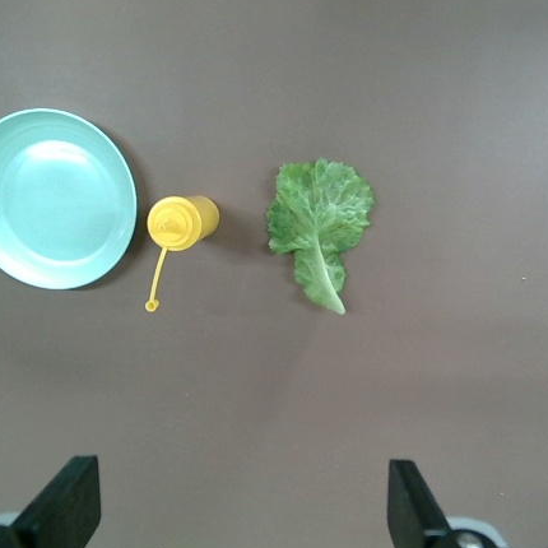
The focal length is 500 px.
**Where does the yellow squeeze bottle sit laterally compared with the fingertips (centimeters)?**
left by 7.2 cm

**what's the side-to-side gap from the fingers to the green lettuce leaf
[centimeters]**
right by 6.0 cm

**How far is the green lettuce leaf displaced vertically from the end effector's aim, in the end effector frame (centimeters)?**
up by 10.9 cm

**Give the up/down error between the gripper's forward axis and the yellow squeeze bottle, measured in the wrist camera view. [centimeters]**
up by 9.0 cm

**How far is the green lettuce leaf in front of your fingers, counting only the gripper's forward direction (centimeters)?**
39.9 cm

